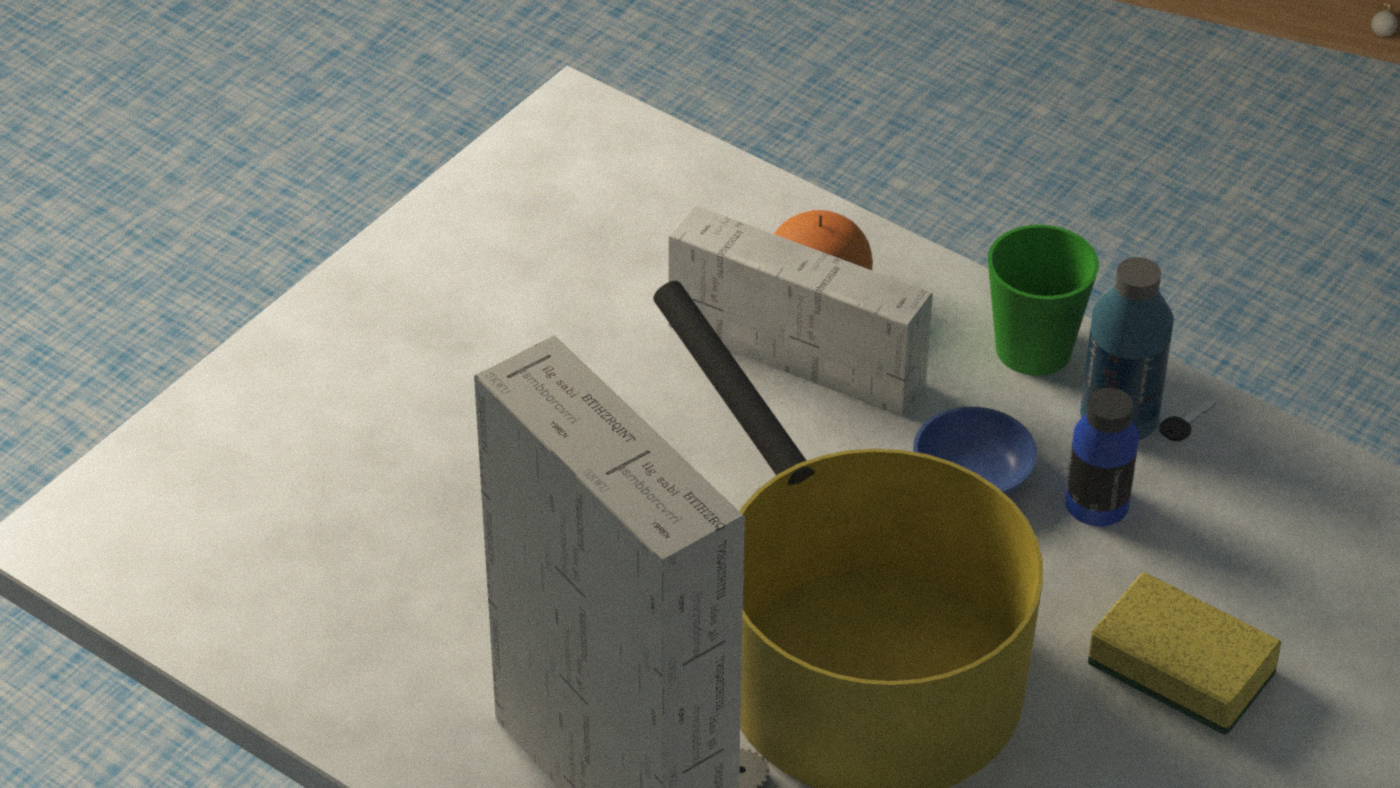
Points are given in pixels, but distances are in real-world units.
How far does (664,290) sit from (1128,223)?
1447 mm

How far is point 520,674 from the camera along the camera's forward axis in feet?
6.490

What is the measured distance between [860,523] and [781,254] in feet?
0.756

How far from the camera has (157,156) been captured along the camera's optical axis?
3558mm

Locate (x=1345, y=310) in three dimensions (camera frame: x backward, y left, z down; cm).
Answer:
(-338.6, -68.6, -8.9)

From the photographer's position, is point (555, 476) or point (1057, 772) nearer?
point (555, 476)

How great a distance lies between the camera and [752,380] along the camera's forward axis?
7.458ft

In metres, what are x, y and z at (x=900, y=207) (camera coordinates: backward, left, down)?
(-3.501, -0.220, -0.205)

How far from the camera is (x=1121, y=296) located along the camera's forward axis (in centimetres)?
216.0

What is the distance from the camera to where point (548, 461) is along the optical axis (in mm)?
1798

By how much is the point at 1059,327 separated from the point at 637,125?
41.6 centimetres

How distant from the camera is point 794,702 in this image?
77.26 inches

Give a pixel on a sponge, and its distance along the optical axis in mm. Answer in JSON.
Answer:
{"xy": [1184, 653], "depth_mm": 2050}

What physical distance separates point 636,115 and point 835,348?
341 mm

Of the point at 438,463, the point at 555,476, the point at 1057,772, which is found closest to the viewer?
the point at 555,476

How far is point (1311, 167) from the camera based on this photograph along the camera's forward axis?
355.3 cm

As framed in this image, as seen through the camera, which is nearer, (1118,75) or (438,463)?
(438,463)

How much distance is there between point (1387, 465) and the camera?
7.269 feet

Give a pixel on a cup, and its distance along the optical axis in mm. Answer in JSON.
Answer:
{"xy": [1039, 295], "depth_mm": 2298}
